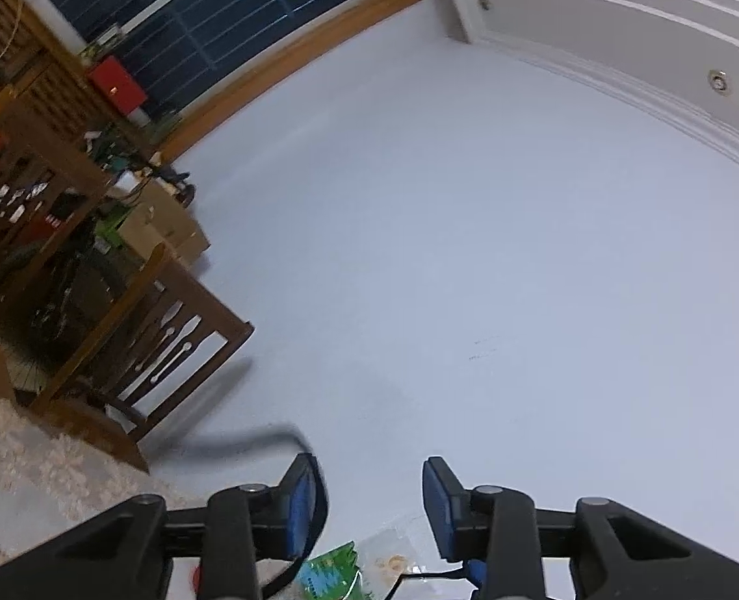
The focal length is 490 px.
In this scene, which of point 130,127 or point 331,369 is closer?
point 331,369

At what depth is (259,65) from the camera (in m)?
2.013

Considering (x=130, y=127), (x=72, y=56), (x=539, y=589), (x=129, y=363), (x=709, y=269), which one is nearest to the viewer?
(x=539, y=589)

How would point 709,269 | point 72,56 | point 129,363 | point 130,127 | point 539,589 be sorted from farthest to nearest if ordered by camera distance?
point 130,127 > point 72,56 > point 129,363 > point 709,269 > point 539,589

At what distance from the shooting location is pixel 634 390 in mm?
955

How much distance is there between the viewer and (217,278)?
1775 mm

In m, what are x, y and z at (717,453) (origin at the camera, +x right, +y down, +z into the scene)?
(0.736, 0.301, 0.784)

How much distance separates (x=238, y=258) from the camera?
1.783m

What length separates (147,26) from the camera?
68.58 inches

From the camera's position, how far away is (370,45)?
2095 mm

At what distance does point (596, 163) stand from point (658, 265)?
0.440 meters

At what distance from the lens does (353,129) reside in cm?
198.9

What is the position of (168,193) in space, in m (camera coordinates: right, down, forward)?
(-0.787, -0.435, 1.760)

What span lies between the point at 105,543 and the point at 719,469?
1083 millimetres

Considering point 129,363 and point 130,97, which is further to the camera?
point 130,97

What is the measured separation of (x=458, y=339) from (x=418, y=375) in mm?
139

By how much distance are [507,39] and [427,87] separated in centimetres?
45.8

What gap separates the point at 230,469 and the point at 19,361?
862mm

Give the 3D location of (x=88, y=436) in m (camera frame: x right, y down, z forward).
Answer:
(-0.739, 0.339, 1.073)

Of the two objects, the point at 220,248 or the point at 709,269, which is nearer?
the point at 709,269

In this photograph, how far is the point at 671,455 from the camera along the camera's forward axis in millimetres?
835

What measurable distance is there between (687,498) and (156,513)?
103.4 cm

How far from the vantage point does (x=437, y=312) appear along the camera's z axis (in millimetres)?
1295
